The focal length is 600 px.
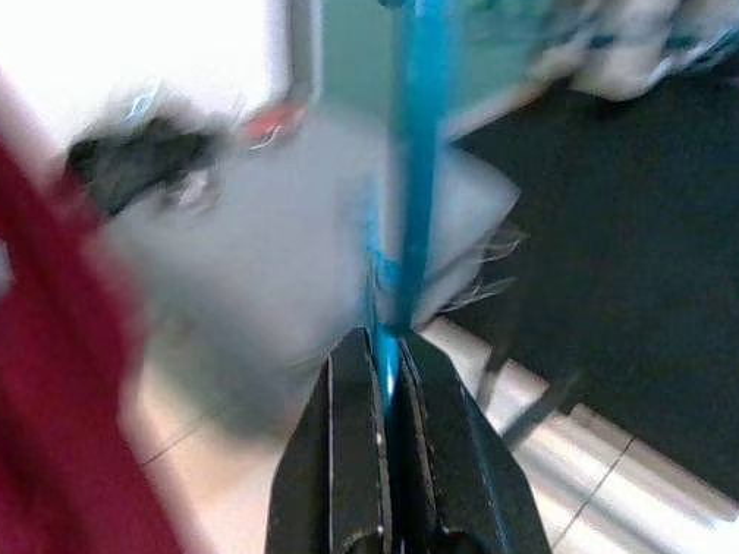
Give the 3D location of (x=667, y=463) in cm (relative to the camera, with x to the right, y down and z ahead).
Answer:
(51.5, 32.3, 106.0)

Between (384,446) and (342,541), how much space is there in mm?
14

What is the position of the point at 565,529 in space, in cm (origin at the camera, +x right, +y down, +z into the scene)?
(30.9, 40.0, 96.1)

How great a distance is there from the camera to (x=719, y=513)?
0.992m

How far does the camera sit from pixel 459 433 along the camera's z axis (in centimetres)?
7.6

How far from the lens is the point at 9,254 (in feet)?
1.101

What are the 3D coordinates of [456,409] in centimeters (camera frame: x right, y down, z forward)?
(1.2, 1.8, 8.1)

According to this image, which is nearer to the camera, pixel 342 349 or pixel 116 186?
pixel 342 349

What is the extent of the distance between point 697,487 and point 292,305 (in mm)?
757

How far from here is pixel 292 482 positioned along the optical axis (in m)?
0.073

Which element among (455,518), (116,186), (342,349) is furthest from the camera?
(116,186)

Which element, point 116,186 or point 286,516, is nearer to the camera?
point 286,516

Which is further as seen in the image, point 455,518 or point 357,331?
point 357,331

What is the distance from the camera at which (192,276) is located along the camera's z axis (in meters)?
0.835

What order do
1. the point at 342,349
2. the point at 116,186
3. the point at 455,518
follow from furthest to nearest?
the point at 116,186 → the point at 342,349 → the point at 455,518

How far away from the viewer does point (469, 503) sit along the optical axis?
2.69 inches

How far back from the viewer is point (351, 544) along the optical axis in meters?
0.066

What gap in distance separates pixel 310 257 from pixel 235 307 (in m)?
0.131

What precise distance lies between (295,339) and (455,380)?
71.2cm

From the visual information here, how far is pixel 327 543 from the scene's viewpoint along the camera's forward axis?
2.63 inches

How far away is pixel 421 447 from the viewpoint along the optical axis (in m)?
0.075

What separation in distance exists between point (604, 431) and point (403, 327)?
1.133 m

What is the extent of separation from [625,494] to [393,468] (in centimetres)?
107.4
